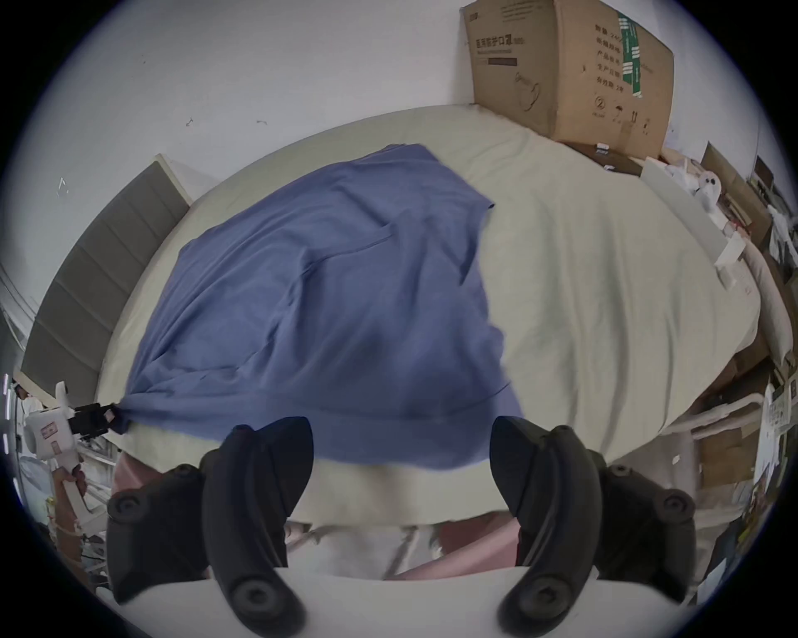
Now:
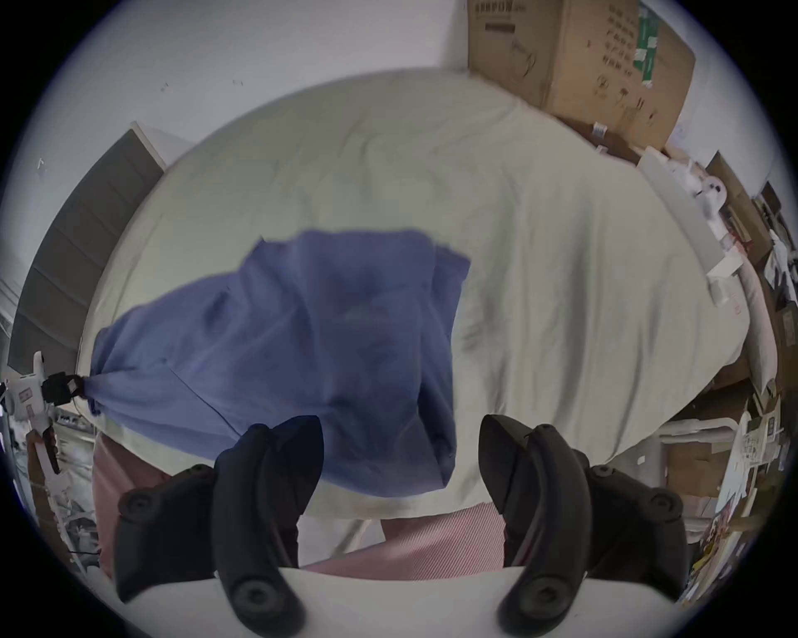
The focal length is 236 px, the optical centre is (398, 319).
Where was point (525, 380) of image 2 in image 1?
[587, 365]
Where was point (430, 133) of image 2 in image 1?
[465, 169]
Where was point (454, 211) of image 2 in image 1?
[504, 235]
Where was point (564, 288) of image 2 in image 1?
[602, 289]
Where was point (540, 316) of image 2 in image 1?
[589, 313]
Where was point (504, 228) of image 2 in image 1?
[547, 246]
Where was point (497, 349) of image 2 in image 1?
[562, 342]
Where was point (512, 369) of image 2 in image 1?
[576, 357]
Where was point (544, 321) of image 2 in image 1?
[593, 317]
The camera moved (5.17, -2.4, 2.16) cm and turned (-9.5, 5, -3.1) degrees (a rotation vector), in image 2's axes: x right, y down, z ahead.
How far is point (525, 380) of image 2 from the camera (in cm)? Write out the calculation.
Match in image 1: (587, 365)
Lens distortion: too large to triangulate
Estimated depth ≈ 15.1 cm
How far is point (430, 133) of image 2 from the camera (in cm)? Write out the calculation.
Match in image 1: (465, 169)
Lens distortion: too large to triangulate
Estimated depth ≈ 27.4 cm
